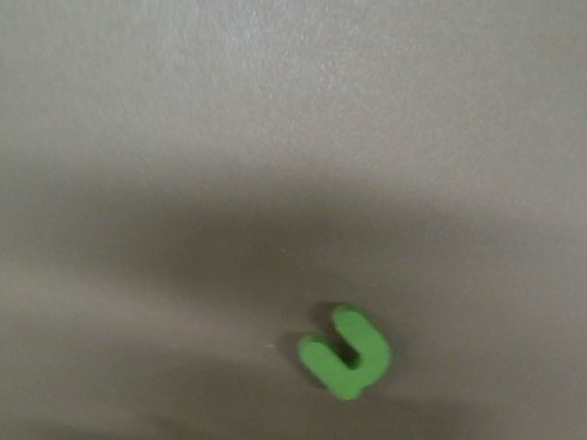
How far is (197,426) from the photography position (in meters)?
0.194

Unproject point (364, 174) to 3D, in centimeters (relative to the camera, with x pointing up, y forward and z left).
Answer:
(1.4, 18.3, -2.2)

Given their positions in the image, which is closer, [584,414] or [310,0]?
[310,0]

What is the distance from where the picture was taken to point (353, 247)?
0.186 meters

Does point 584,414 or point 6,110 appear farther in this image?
point 584,414

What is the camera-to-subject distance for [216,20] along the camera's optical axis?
6.83 inches

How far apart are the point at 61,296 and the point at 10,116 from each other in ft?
0.177

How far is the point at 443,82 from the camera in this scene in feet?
0.590

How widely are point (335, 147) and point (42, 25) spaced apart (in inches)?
3.48

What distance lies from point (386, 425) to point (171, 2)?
14.7cm

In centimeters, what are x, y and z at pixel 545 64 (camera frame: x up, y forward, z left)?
(4.7, 18.0, -7.6)

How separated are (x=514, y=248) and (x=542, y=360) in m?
0.041

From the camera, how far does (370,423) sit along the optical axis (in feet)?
0.646

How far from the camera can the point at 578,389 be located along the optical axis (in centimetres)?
19.9

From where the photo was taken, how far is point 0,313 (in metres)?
0.184

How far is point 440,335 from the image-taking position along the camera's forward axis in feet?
0.633

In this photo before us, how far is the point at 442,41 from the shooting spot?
0.583 ft

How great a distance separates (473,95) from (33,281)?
14.4 centimetres

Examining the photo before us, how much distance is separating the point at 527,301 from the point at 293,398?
8.3 centimetres

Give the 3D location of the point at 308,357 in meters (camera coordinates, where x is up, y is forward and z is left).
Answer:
(-0.043, 0.186, -0.005)
